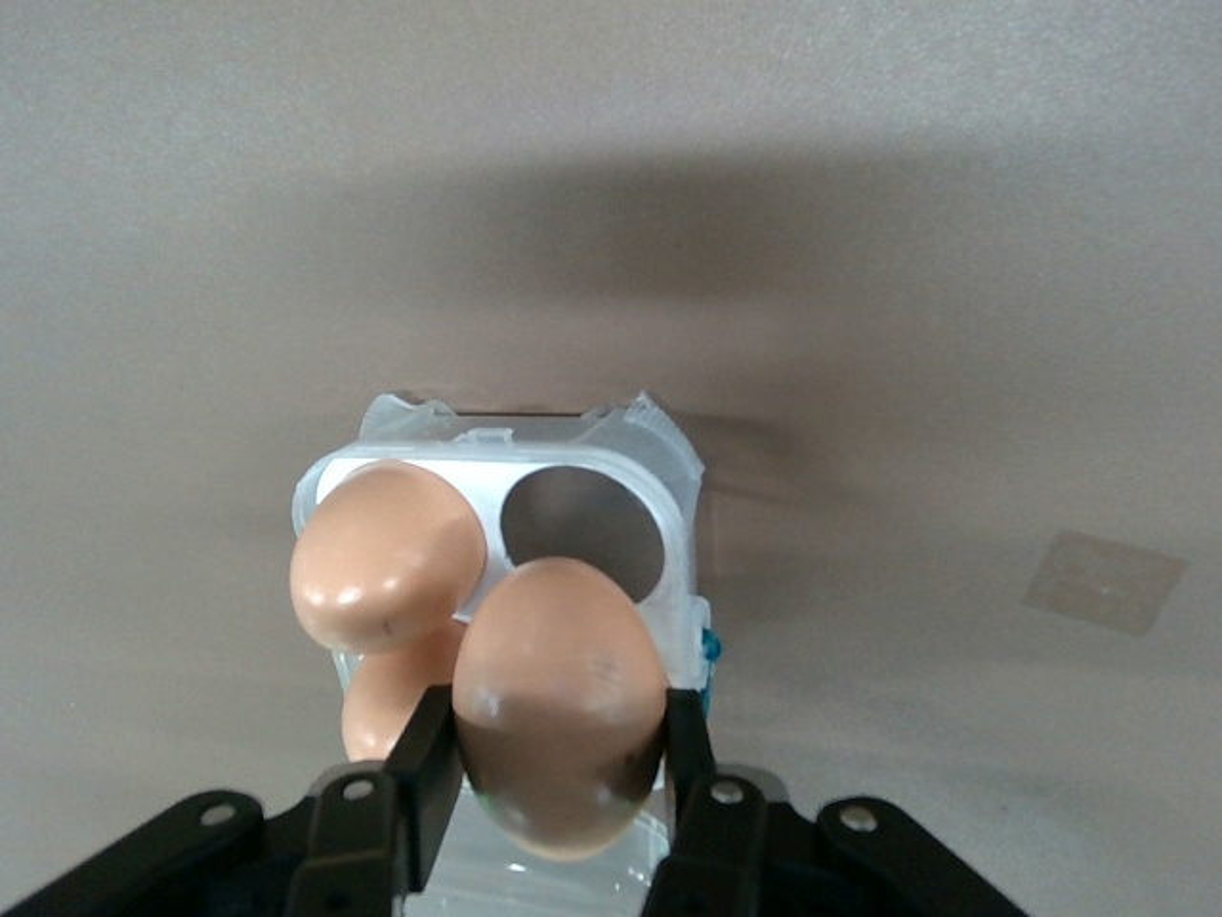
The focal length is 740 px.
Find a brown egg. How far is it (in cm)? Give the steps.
Pixel: (558, 673)
Edge pixels: (544, 856), (571, 561)
Size in the image = sqrt((571 - 544)^2 + (856 - 561)^2) = 296 px
Physical size ≈ 5.6 cm
Depth = focal length * physical size / size in the image = 740 * 5.6 / 296 = 14.0 cm
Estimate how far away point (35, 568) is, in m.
0.279
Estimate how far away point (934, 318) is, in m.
0.165
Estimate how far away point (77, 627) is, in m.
0.287
